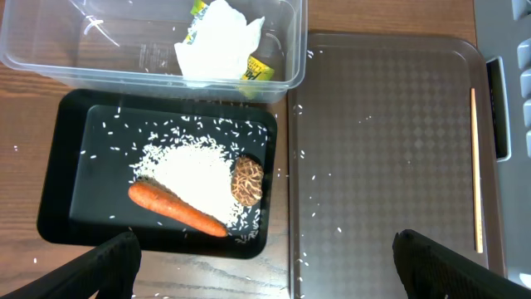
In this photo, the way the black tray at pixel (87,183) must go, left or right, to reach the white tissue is right.
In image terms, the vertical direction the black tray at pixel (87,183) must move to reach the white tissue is up.
